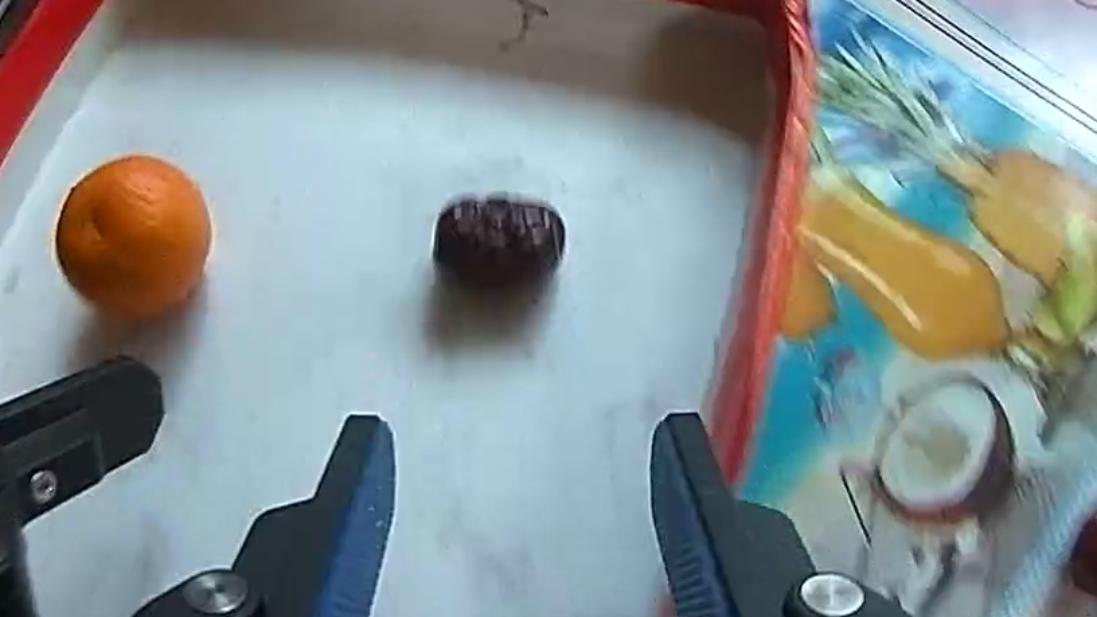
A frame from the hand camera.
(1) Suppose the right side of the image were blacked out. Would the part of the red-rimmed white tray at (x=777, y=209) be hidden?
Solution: yes
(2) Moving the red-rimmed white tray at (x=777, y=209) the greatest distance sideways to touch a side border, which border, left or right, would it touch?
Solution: left
